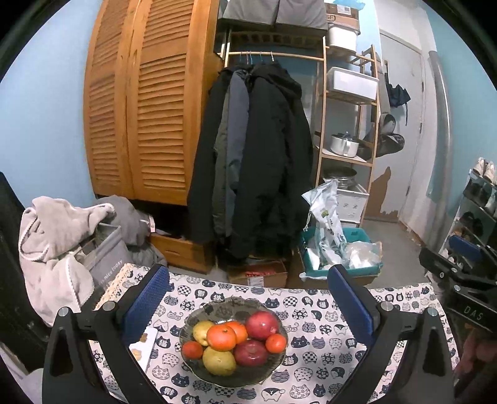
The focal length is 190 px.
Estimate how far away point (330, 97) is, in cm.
86.6
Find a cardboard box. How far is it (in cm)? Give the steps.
Pixel: (237, 275)
Opposite edges: (227, 274), (287, 274)
Apparent size = 287 - 227 = 60 px
Physical size ≈ 29.6 cm
Depth = focal length · physical size / apparent size = 190 · 29.6 / 60 = 93.7 cm
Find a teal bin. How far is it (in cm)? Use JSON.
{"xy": [353, 235], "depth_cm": 84.9}
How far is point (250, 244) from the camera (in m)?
0.72
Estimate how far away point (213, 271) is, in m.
1.04
